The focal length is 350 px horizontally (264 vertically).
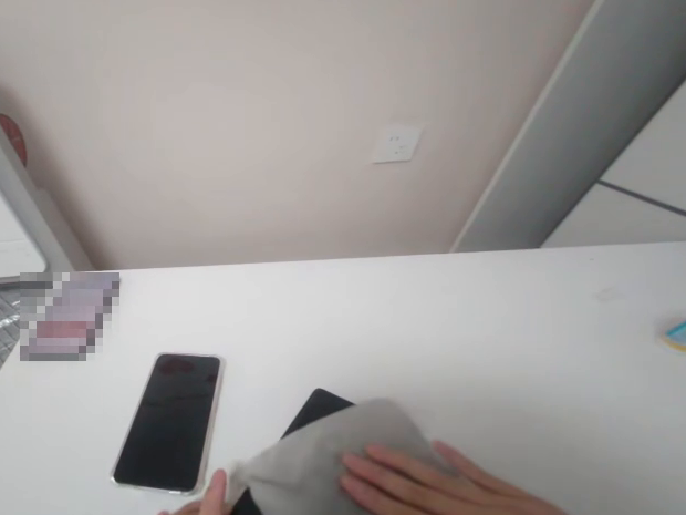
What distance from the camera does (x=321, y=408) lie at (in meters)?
0.321

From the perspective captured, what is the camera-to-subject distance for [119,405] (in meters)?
0.278

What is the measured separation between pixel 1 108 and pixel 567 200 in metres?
1.107

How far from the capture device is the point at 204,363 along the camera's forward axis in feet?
1.097

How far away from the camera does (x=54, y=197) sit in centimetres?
60.8

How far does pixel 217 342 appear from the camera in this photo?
1.260ft

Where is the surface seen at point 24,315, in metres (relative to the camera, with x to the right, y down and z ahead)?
(-0.371, 0.094, 0.324)

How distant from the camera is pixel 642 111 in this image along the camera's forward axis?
0.743 metres

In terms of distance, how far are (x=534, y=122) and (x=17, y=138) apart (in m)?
0.999

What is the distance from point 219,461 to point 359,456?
0.110 m

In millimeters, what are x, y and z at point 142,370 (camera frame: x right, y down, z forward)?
(-201, 157, 318)

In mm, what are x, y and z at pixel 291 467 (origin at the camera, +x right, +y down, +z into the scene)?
(-40, 216, 272)

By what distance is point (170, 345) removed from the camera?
0.357 m

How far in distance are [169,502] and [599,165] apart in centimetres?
92.8

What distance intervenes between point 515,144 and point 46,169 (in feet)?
3.238

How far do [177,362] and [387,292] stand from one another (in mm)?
281

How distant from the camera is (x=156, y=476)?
0.242 m

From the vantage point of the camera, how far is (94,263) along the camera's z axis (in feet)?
2.449
